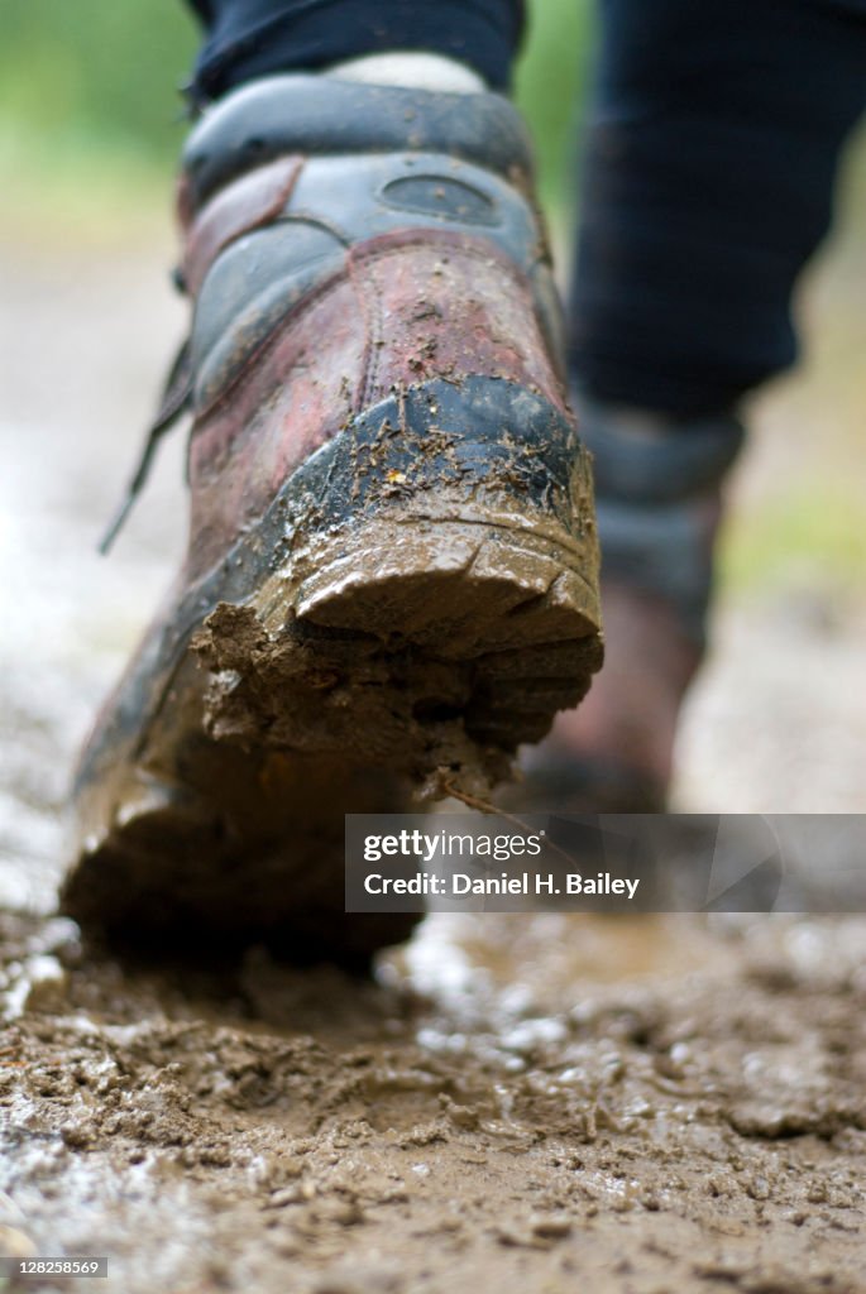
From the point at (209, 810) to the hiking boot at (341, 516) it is 11.6 centimeters.
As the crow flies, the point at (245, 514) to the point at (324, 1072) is 13.8 centimeters.
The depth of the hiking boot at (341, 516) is 47.6 centimeters.
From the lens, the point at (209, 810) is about 55.7 centimeters away.
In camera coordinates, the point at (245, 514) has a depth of 51.1 centimeters.
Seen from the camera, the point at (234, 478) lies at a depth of 52.2 centimeters.
